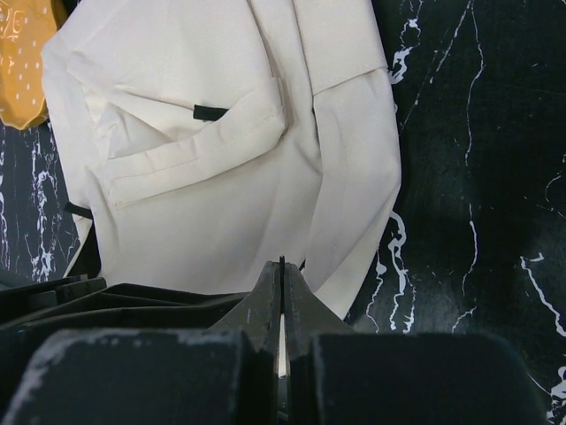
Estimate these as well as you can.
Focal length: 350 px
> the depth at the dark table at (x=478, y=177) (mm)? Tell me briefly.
Around 199 mm.
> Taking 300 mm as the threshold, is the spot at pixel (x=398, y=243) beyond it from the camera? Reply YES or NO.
NO
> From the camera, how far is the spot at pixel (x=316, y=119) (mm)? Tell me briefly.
It's 224 mm away.
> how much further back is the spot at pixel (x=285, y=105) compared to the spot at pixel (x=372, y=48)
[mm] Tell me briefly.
33 mm more distance.
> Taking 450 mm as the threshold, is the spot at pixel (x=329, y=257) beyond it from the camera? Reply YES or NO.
NO
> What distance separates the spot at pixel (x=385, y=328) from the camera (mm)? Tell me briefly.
Roughly 232 mm.
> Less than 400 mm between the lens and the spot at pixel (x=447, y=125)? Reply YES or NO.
YES
